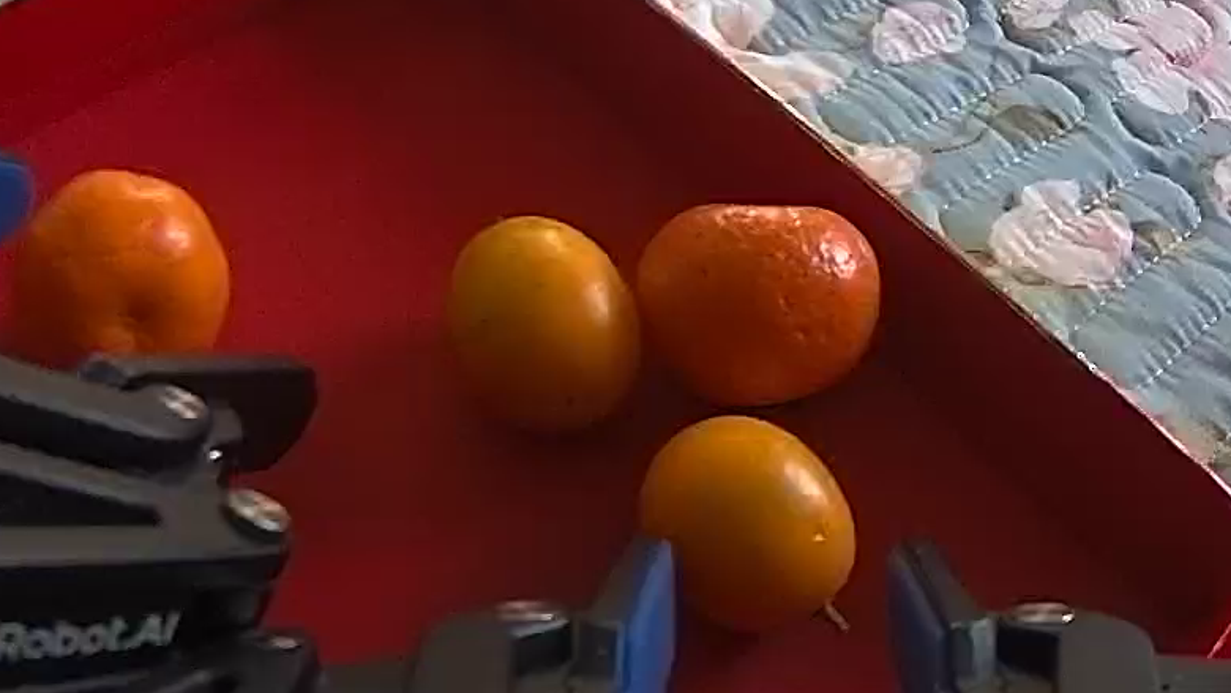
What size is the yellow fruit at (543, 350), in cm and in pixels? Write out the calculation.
Actual span: about 3.6 cm
Edges: (543, 218), (543, 434)
Span in pixels = 434 - 218 = 216 px
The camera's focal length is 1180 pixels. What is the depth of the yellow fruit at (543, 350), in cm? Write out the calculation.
Depth = focal length * actual span / span in pixels = 1180 * 3.6 / 216 = 19.7 cm
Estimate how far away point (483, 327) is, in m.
0.19
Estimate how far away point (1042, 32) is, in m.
0.30
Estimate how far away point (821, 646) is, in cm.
18.4
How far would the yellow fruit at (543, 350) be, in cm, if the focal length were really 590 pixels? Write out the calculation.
Depth = focal length * actual span / span in pixels = 590 * 3.6 / 216 = 9.8 cm
